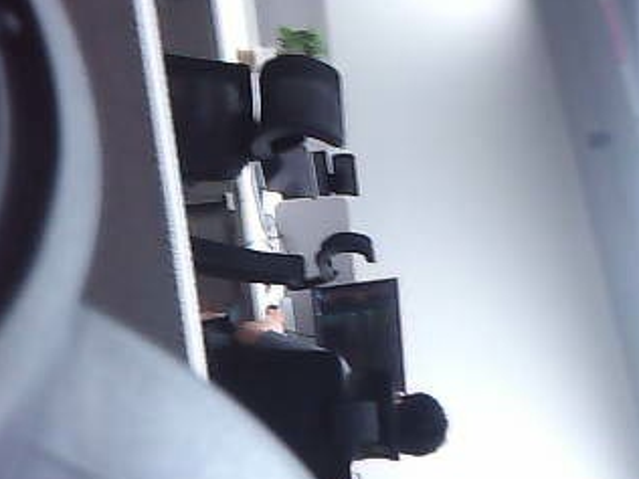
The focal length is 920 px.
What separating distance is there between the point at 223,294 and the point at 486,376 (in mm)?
1238

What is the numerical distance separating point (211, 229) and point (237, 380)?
1.728 ft

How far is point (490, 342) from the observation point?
12.773 feet

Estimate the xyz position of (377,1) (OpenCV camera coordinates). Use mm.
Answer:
(274, -1131, 4373)

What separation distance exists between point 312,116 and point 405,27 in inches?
120.80

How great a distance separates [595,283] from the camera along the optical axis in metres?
3.948

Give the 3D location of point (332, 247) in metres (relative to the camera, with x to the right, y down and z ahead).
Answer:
(0.034, 0.021, 2.355)

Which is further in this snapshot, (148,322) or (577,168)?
(577,168)

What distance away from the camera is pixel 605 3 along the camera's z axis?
4.304 metres

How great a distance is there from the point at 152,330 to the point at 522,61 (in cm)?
418.9

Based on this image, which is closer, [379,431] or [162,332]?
[162,332]

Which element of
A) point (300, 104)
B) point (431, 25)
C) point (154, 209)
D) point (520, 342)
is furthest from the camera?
point (431, 25)

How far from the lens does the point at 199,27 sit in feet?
9.471

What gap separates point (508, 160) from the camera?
412.7 cm

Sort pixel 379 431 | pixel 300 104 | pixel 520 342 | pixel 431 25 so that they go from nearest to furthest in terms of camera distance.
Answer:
1. pixel 300 104
2. pixel 379 431
3. pixel 520 342
4. pixel 431 25

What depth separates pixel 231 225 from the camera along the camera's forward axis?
3.132m

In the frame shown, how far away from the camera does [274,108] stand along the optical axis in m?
1.428

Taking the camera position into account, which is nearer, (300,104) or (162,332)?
(162,332)

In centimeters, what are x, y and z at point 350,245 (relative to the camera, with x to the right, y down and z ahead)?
(7.9, 1.5, 233.0)

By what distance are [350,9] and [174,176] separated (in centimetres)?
418.5

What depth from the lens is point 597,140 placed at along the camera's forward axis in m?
4.137

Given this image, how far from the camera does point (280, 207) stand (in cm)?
356.2

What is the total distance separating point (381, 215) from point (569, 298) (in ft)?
2.980
